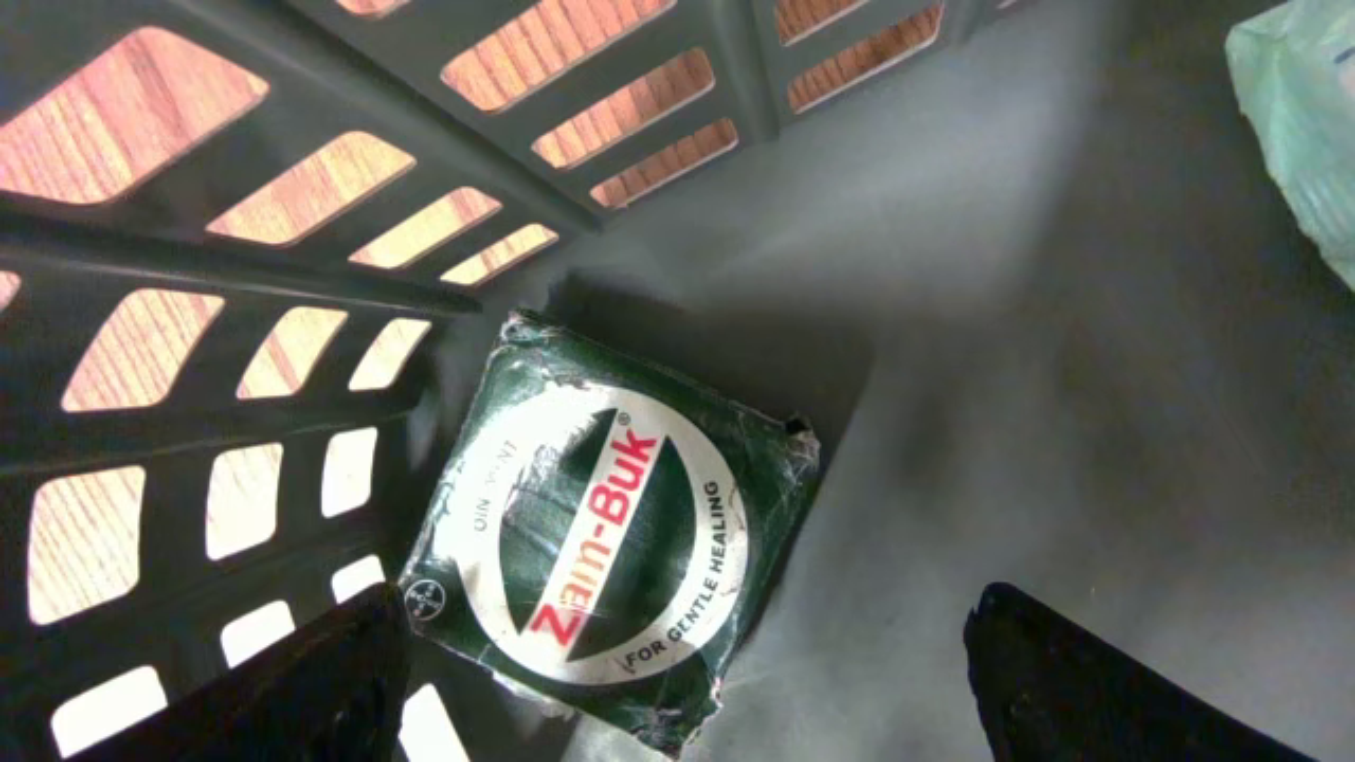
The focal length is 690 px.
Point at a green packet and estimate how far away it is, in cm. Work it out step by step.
Pixel: (623, 496)
Opposite edges: (541, 692), (672, 373)
Apparent size = √((672 - 541)² + (692 - 373)²) = 345 px
Actual size ≈ 6.6 cm
Depth = focal length × actual size / apparent size = 690 × 6.6 / 345 = 13.2 cm
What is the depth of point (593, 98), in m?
0.09
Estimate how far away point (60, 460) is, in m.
0.08
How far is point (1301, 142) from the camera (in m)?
0.11
